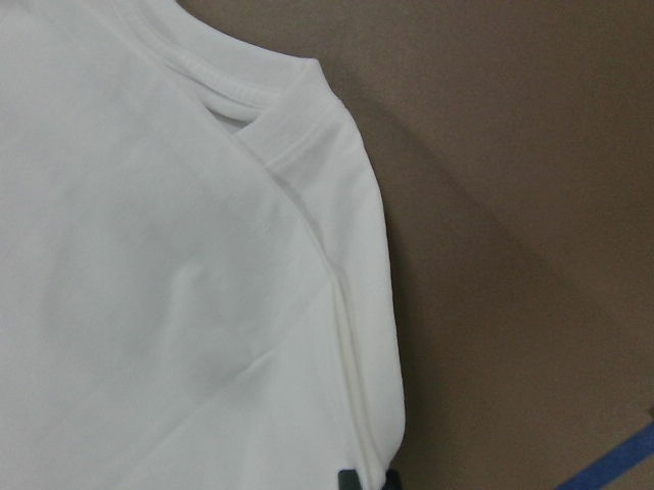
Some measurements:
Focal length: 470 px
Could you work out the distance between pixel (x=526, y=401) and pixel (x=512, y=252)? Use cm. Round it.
around 6 centimetres

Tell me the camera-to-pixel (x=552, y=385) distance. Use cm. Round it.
around 20 centimetres

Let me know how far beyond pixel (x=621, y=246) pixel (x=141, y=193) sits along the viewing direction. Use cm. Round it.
around 4 centimetres

